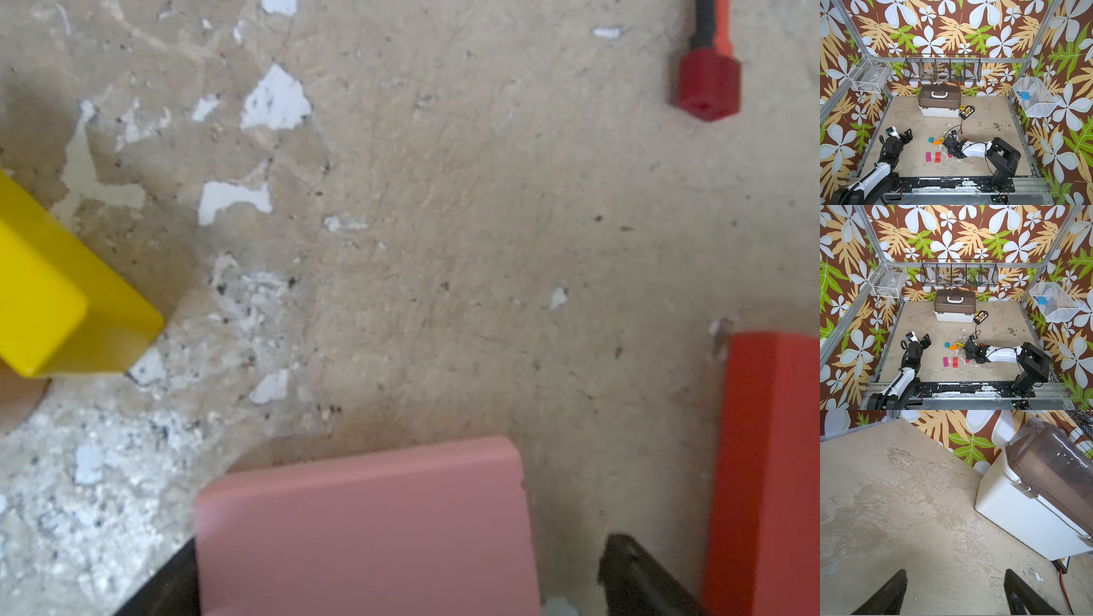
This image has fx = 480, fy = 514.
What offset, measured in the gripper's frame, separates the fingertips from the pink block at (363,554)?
left 0.7 cm, up 1.1 cm and back 0.5 cm
